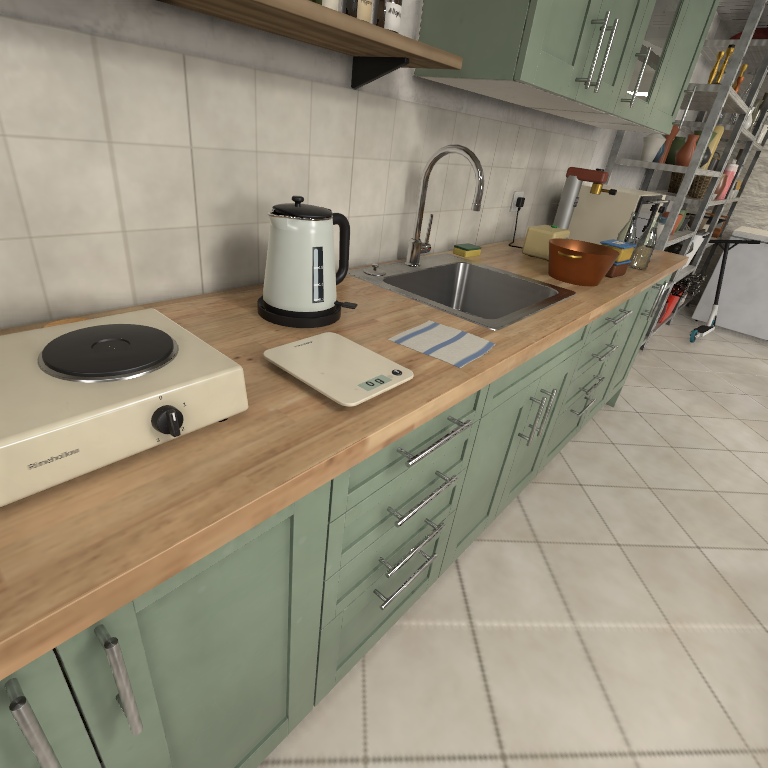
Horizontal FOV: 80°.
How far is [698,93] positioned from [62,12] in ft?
9.15

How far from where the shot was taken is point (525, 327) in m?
1.09

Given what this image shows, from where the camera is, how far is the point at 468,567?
1.57 meters

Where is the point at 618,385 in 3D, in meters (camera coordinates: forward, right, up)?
(2.498, 1.295, -0.008)

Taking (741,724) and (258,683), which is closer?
(258,683)

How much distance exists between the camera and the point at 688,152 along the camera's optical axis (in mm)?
2419

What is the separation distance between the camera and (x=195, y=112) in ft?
2.85

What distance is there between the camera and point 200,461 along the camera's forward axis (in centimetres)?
54.7

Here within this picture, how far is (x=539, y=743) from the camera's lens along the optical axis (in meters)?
1.13

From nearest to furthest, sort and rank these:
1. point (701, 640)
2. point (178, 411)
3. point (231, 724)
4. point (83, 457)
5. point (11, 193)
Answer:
point (83, 457)
point (178, 411)
point (11, 193)
point (231, 724)
point (701, 640)

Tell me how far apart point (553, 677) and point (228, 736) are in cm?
92.5

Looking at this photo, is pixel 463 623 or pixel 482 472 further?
pixel 463 623

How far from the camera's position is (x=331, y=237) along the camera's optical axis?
35.69 inches

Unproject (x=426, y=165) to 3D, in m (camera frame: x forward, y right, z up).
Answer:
(1.319, 0.124, 0.637)

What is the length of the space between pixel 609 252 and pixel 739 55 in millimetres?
1486

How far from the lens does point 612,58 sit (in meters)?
1.40

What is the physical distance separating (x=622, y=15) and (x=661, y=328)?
341.9cm

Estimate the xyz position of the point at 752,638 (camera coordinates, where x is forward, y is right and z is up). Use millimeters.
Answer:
(1461, 1190, -822)

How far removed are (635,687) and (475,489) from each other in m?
0.72

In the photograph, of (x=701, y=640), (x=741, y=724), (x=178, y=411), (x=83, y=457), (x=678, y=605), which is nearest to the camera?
(x=83, y=457)

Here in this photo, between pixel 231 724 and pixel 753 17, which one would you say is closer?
pixel 231 724

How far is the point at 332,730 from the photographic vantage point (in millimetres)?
1103

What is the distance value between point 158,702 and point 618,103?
6.587ft
